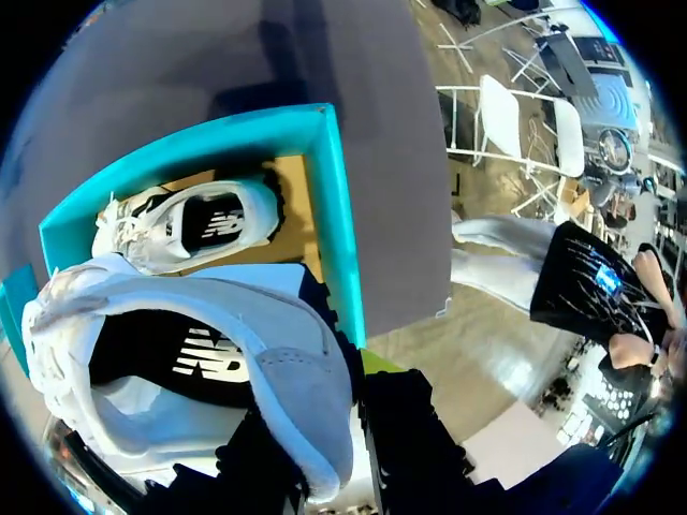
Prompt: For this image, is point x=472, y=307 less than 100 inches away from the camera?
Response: Yep

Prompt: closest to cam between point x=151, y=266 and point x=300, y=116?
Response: Point x=300, y=116

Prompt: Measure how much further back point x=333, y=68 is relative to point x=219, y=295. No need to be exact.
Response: 6 inches

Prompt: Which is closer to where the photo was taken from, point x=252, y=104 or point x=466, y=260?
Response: Point x=252, y=104

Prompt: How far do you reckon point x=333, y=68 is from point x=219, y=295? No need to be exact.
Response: 13 inches

